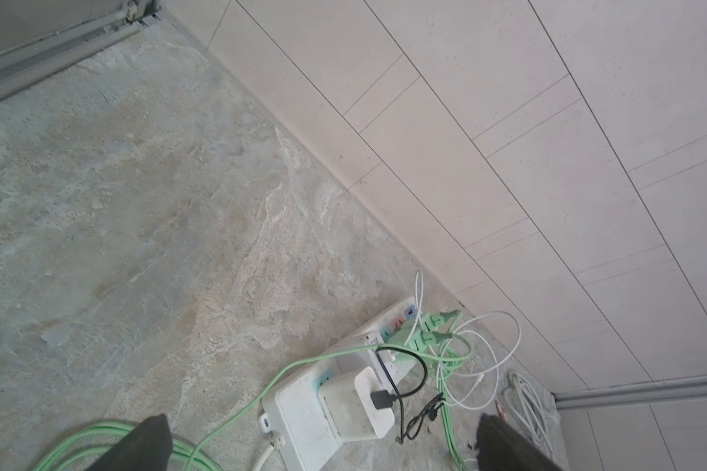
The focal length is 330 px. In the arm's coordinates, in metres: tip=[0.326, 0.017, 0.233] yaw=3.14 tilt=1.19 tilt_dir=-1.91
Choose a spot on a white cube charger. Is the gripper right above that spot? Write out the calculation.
White cube charger: pixel (356, 405)
Spot straight below the gripper: (117, 469)
Gap right in the image ≈ 0.167 m
Gap up in the image ≈ 0.046 m
Image right, in the arm's axes = (cos(yaw), sin(yaw)) = (cos(3.14), sin(3.14)) = (-1.000, 0.002)
Image up, in the arm's axes = (-sin(yaw), cos(yaw)) = (-0.002, -1.000)
Move = gap right * image right + gap up * image up = 0.167 * (-1.000, 0.002) + 0.046 * (-0.002, -1.000) = (-0.167, -0.046) m
Target = tip + move = (0.326, 0.017) + (-0.167, -0.046) = (0.159, -0.029) m
Distance to move = sqrt((-0.167)^2 + (-0.046)^2) = 0.173 m
Lined up (within 0.02 m)? 0.173 >= 0.02, so no
